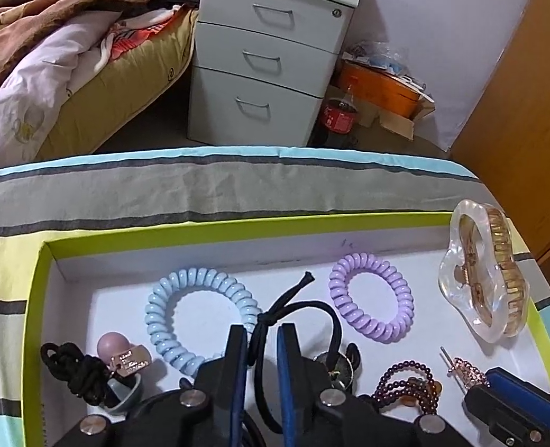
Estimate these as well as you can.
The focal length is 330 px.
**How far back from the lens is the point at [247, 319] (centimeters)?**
The point at [247, 319] sits about 15.0 centimeters away.

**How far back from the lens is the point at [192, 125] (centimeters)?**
The point at [192, 125] sits about 99.5 centimeters away.

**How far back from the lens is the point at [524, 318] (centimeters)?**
The point at [524, 318] sits about 15.3 centimeters away.

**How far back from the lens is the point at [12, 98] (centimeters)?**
The point at [12, 98] sits about 31.9 centimeters away.

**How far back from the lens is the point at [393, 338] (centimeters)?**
The point at [393, 338] sits about 16.2 centimeters away.

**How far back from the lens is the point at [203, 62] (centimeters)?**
The point at [203, 62] sits about 83.1 centimeters away.

